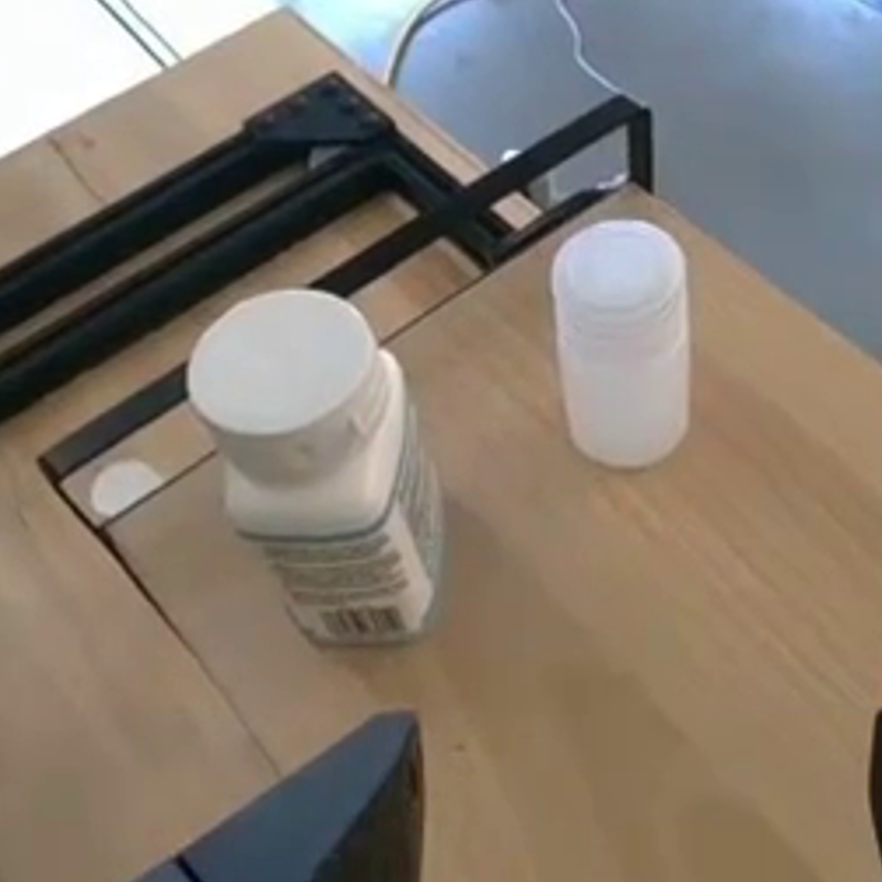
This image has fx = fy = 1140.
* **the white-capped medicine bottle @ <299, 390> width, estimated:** 4.6 cm
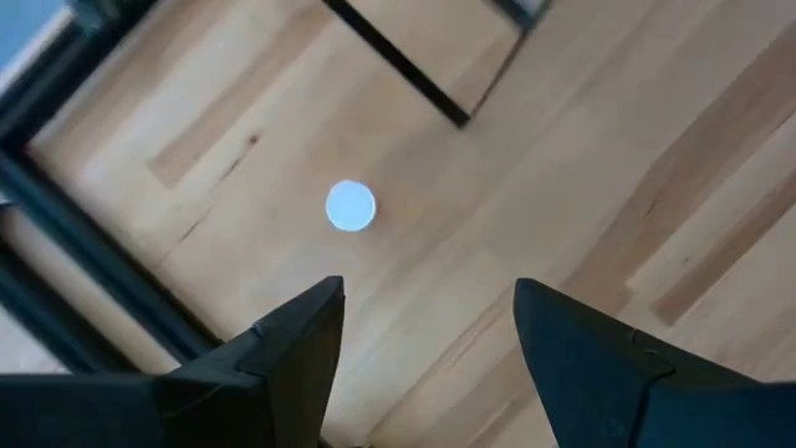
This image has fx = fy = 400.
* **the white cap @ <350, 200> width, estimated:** 2.7 cm
